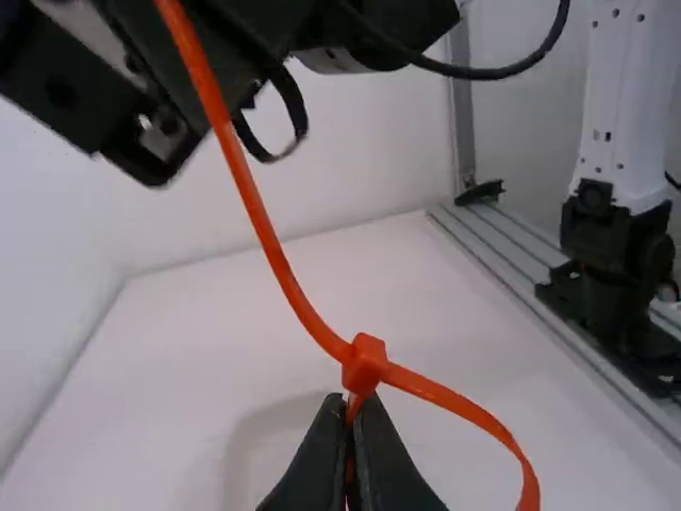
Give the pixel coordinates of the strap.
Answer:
[256,224]

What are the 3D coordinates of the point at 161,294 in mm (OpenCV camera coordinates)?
(-374, 69, 821)

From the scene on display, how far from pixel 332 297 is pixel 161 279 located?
1.384 ft

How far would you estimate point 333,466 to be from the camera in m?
0.061

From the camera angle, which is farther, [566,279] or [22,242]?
[22,242]

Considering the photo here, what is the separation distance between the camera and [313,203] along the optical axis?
0.911 m

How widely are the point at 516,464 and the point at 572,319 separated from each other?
19.1 cm

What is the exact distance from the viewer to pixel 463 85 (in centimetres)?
81.8

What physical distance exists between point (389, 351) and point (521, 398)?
170mm

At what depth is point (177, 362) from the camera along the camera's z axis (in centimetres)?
61.0

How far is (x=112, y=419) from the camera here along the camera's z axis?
0.527m

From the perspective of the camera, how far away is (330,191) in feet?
2.967

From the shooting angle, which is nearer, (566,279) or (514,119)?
(566,279)

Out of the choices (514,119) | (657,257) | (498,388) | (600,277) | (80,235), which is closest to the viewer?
(657,257)

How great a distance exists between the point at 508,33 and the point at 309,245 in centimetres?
57.1

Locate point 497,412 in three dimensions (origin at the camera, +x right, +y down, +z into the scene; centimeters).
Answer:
(15.4, 16.0, 43.2)

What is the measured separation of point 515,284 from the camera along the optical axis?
58.7 cm

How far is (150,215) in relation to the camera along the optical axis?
0.861 m
